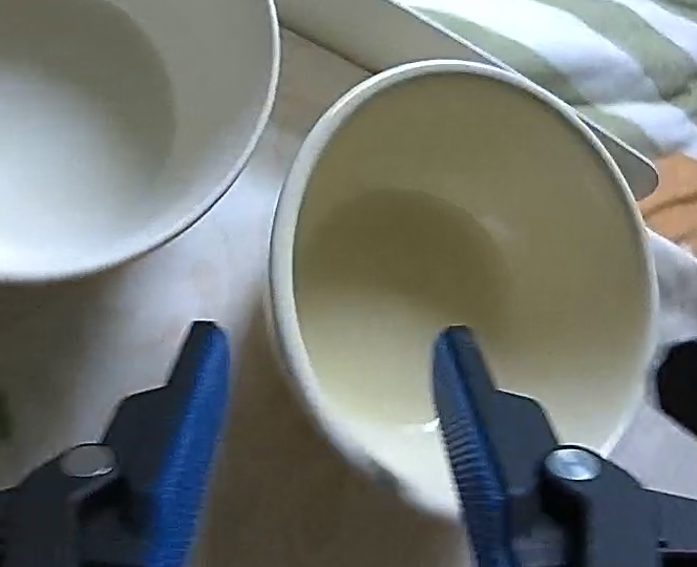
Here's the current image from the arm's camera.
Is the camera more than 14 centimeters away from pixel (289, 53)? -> Yes
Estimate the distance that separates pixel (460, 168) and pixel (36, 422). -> 13.3 centimeters
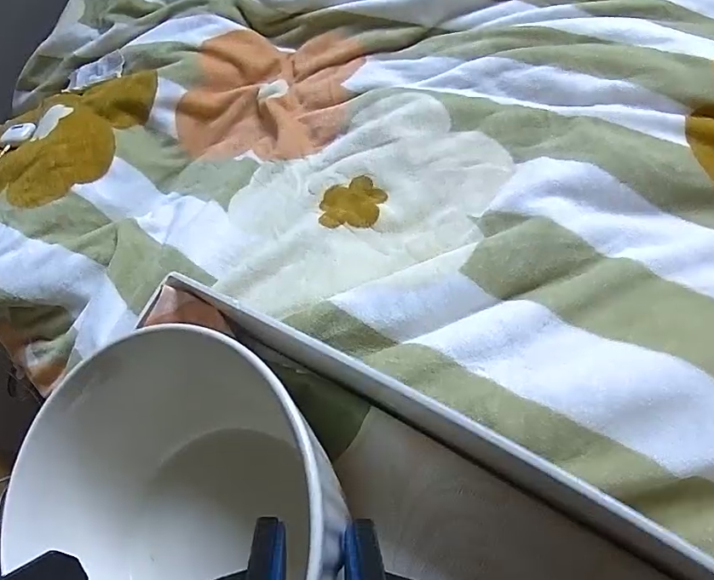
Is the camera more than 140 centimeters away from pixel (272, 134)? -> No
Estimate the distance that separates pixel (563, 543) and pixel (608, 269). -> 27.0 centimeters
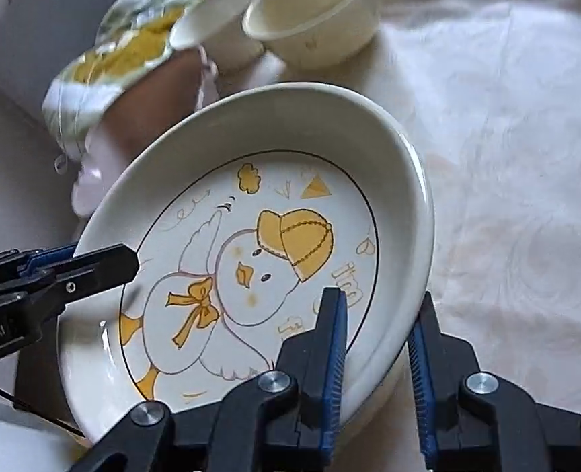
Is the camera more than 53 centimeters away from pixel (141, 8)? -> Yes
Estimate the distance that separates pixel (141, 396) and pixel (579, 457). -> 16.3 centimeters
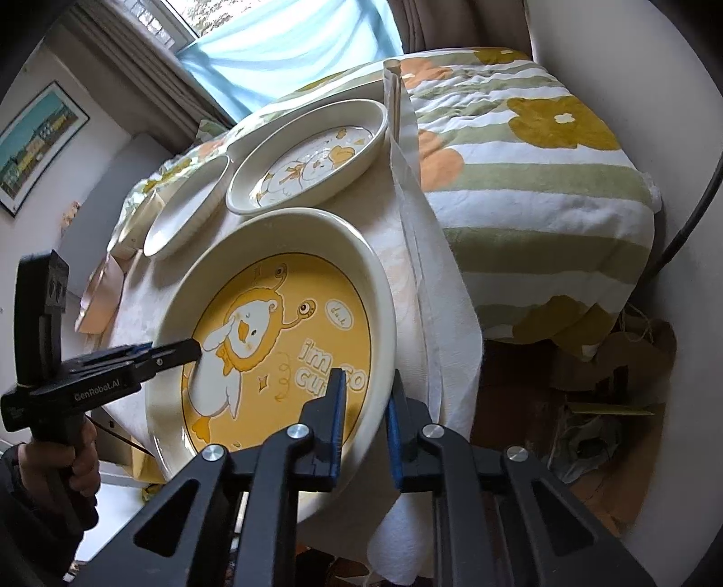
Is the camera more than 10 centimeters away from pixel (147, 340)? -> Yes
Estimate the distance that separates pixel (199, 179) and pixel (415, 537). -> 49.5 centimeters
